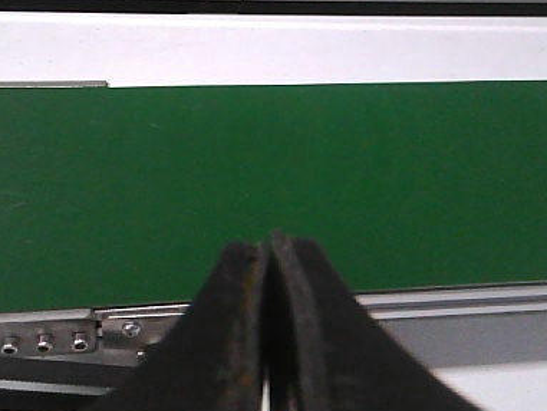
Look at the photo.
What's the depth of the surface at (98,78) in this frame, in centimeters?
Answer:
51.5 centimeters
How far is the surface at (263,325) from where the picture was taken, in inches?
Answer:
3.9 inches
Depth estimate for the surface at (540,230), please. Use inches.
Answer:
14.4 inches
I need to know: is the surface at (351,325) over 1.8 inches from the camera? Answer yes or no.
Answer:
yes
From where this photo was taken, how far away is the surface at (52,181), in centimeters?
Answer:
35.7 centimeters
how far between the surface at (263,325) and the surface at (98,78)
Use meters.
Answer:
0.448 meters
